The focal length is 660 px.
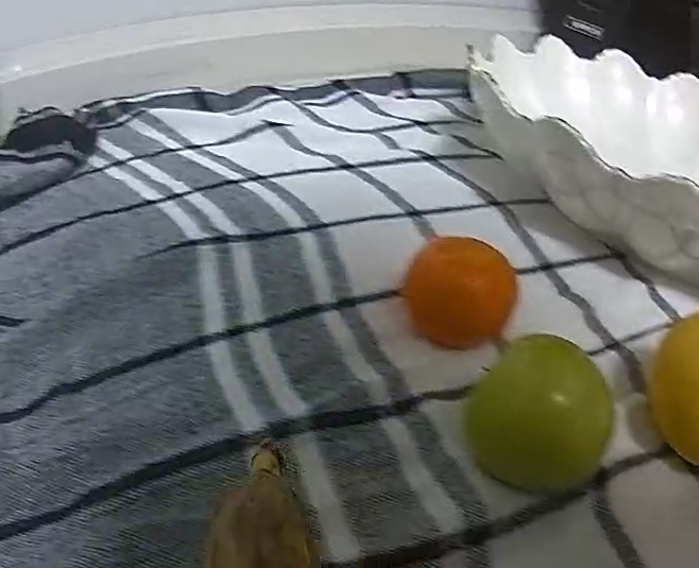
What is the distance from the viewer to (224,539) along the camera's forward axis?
11.1cm

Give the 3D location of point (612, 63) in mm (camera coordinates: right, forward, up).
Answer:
(209, 477, 187)

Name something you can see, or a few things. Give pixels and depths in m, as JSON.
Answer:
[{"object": "checked cloth", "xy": [87, 377], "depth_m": 0.223}]

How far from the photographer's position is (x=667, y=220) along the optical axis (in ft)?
0.912

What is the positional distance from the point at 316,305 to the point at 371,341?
0.031 metres

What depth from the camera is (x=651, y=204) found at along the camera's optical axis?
0.909 ft

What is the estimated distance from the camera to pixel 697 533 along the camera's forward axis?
0.633 feet

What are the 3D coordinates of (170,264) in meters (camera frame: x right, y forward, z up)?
(-0.079, 0.286, 0.010)

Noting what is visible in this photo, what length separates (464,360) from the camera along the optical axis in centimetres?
25.1

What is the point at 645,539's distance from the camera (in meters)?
0.188

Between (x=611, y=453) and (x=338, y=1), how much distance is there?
0.446 m

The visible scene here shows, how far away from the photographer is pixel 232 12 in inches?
19.18

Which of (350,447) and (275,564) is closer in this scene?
(275,564)

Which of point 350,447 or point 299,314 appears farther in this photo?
point 299,314

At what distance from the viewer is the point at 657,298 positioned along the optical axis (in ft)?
1.020

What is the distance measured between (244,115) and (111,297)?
22.0 cm

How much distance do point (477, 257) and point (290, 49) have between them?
333mm

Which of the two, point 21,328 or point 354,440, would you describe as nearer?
point 354,440
